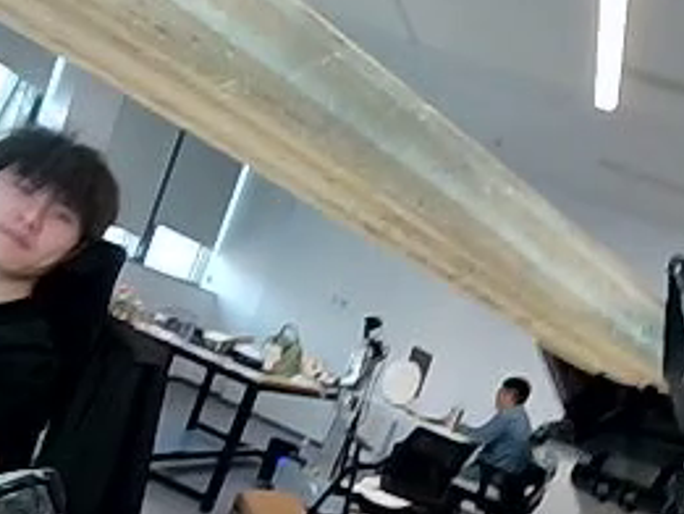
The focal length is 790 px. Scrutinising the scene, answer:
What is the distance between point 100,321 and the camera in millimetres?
1175

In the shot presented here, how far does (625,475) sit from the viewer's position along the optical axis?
30.7 cm

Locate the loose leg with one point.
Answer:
(268, 72)

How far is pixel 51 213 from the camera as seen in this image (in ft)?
3.699

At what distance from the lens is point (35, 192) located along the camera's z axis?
112.6 cm

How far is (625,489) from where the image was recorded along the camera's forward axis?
30.7cm
